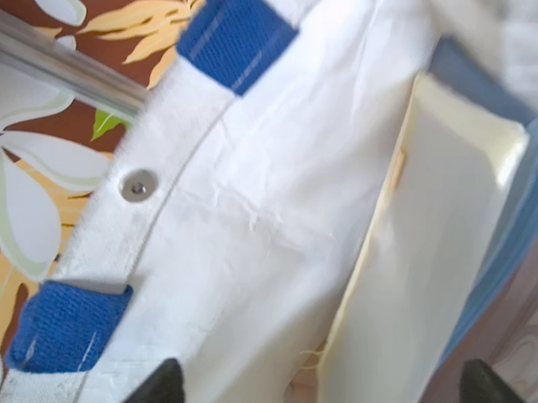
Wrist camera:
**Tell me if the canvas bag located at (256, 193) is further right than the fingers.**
No.

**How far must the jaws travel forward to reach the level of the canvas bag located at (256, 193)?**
11.7 cm.

